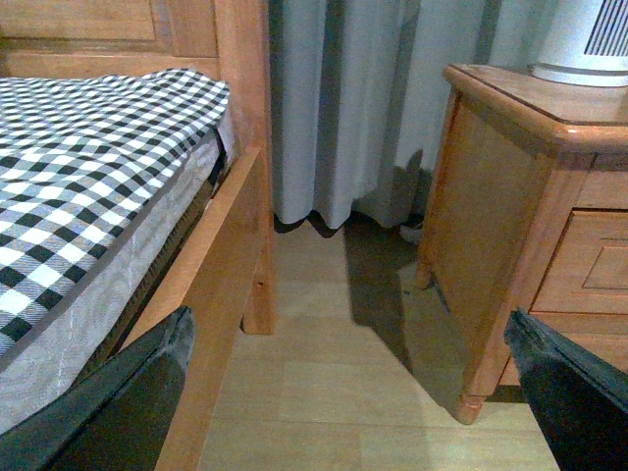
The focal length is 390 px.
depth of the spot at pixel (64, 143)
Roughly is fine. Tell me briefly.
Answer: The spot at pixel (64, 143) sits 30cm from the camera.
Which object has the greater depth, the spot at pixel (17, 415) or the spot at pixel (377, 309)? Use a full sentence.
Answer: Looking at the spot at pixel (17, 415) and the spot at pixel (377, 309), the one further back is the spot at pixel (377, 309).
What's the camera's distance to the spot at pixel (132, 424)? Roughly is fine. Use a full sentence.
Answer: The range from the camera to the spot at pixel (132, 424) is 8cm.
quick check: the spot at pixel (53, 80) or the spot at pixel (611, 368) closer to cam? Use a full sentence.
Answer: Comparing the spot at pixel (53, 80) and the spot at pixel (611, 368), the smaller distance from the camera belongs to the spot at pixel (611, 368).
